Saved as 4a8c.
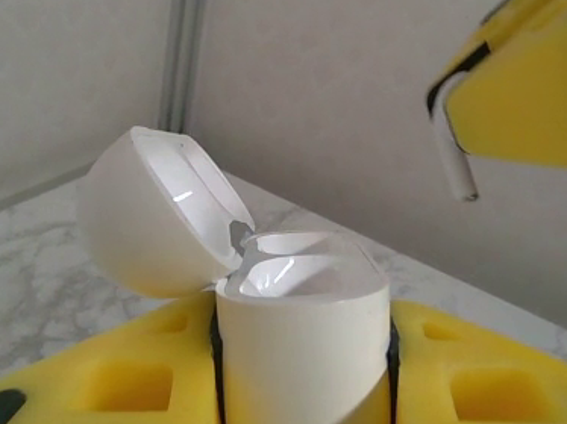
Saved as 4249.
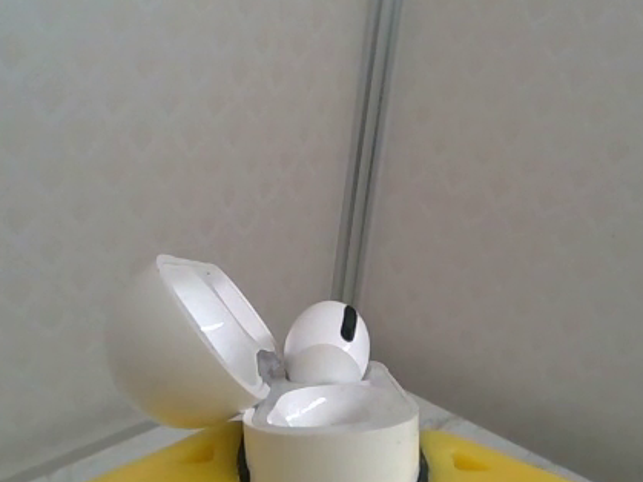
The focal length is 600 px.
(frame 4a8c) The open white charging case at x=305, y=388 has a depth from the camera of 6.8 cm.
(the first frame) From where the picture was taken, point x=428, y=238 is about 78.2 cm away.
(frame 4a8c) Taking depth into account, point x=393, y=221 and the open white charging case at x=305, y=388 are 74.5 cm apart.
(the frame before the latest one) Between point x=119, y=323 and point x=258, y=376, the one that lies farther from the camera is point x=119, y=323.
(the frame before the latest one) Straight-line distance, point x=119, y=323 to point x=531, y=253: 48.3 cm.
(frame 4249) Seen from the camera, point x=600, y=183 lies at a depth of 71.9 cm.
